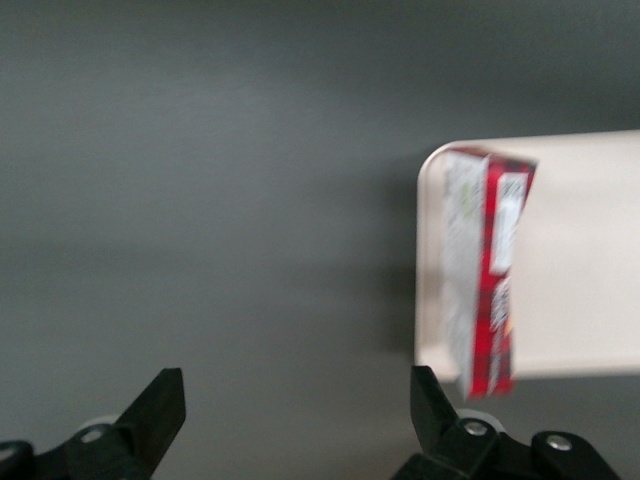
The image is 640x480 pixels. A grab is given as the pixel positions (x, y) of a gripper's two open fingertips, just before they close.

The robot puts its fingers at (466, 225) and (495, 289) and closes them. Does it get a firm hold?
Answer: No

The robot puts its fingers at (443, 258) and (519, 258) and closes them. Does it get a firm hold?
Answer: Yes

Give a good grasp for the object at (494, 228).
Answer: [[439, 315], [527, 312]]

